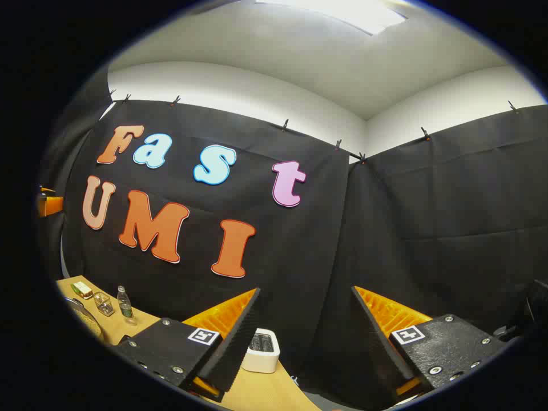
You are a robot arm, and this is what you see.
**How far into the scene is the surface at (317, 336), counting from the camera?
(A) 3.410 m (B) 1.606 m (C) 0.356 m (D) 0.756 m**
(D) 0.756 m

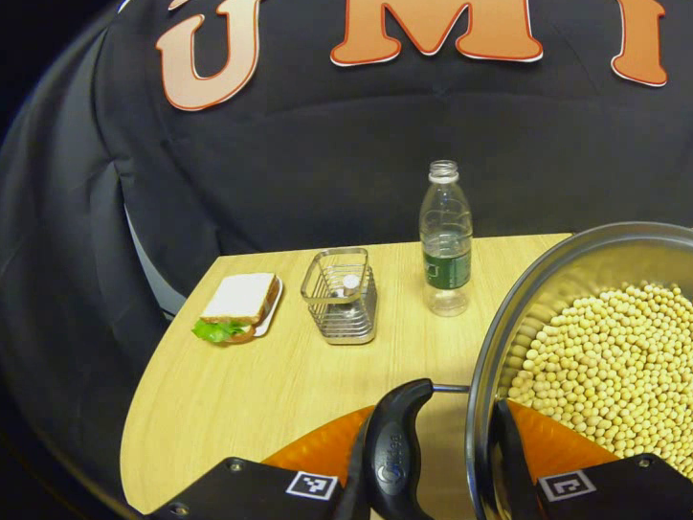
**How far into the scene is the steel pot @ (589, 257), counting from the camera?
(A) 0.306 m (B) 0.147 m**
(B) 0.147 m

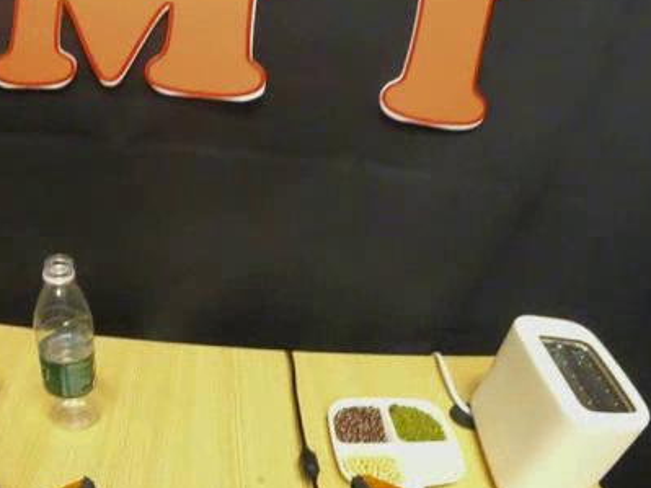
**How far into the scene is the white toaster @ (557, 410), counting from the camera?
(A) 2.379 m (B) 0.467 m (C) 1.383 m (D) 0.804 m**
(B) 0.467 m

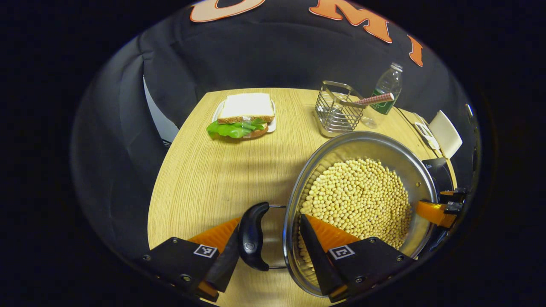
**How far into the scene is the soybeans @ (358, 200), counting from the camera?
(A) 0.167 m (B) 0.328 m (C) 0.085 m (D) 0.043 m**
(A) 0.167 m

